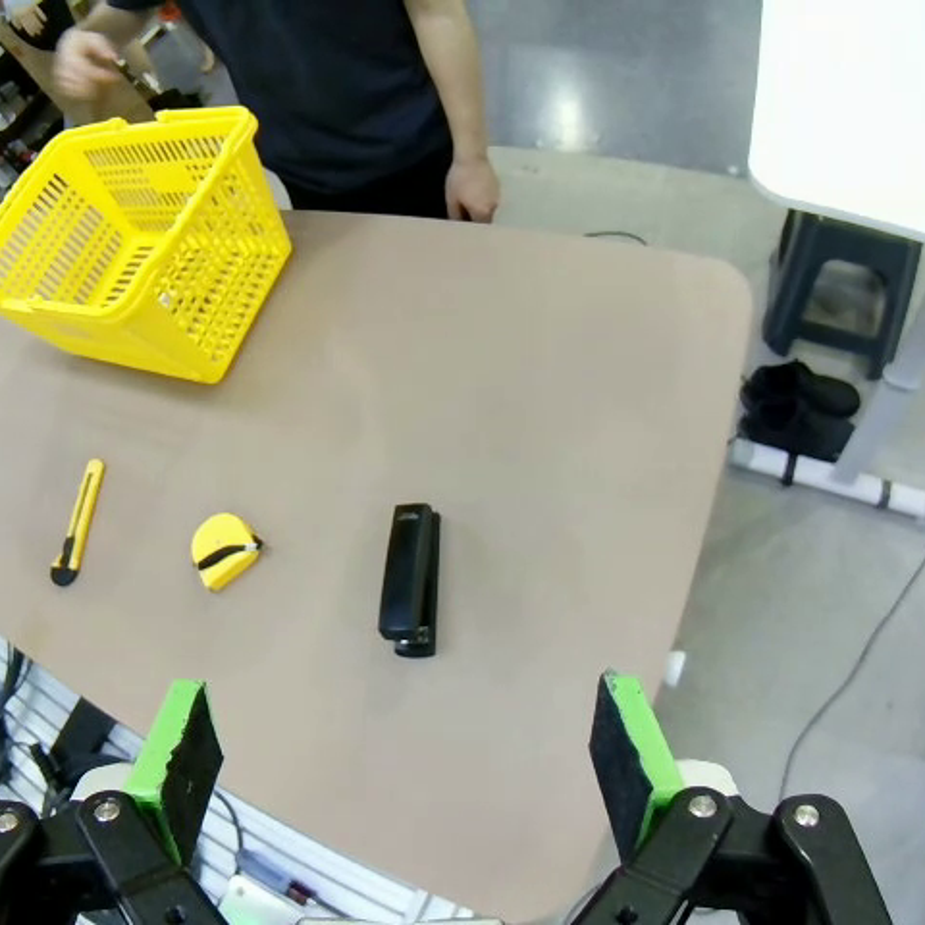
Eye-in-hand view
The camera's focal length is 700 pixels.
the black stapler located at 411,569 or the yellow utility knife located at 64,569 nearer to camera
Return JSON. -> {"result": "black stapler"}
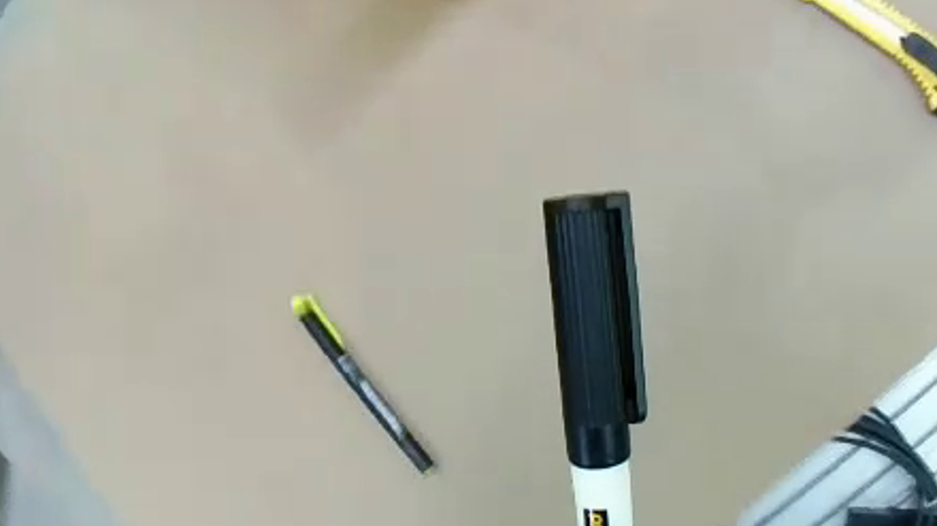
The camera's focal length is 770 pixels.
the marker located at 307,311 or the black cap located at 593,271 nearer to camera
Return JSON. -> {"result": "black cap"}
